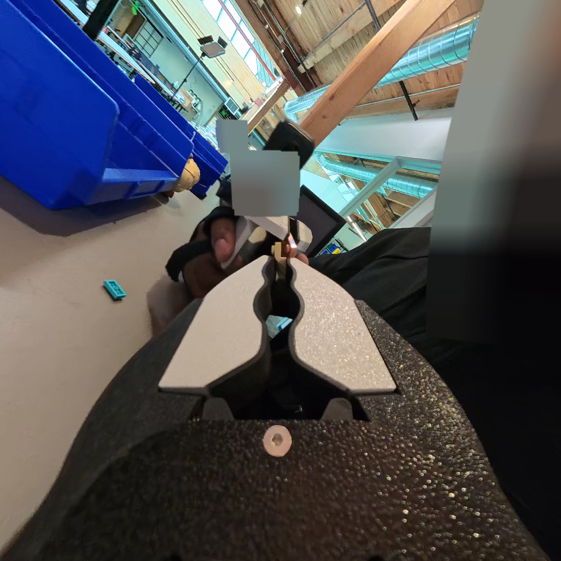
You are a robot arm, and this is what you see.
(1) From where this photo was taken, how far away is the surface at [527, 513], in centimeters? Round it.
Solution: 13 cm
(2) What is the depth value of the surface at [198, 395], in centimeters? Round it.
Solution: 6 cm
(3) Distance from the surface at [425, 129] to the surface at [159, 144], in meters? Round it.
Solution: 3.50 m
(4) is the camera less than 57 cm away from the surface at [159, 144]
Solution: yes
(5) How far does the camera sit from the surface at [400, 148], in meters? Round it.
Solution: 2.97 m
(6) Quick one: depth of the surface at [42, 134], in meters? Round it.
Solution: 0.16 m
